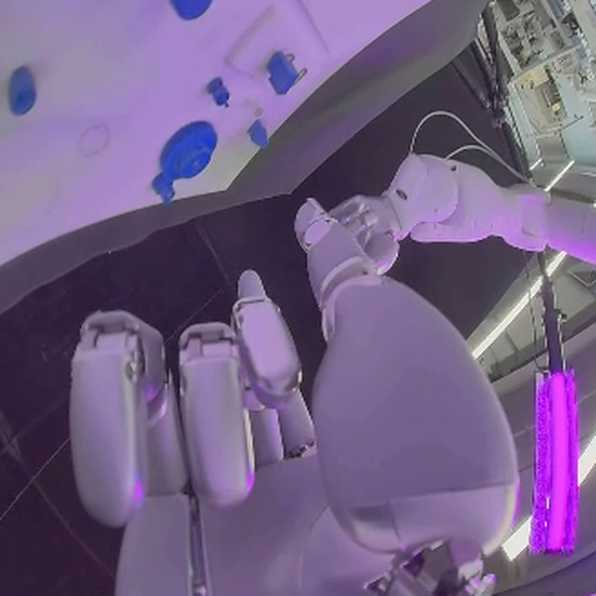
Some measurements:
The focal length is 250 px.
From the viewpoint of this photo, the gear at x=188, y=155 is 8.5in away.
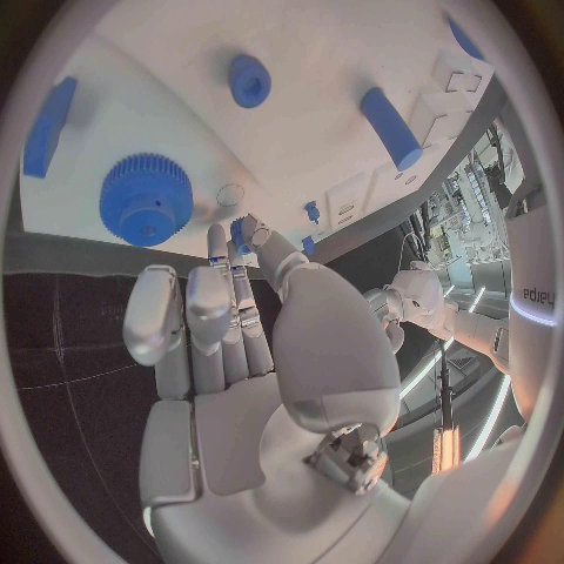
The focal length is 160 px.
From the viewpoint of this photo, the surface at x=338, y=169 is 5.4in away.
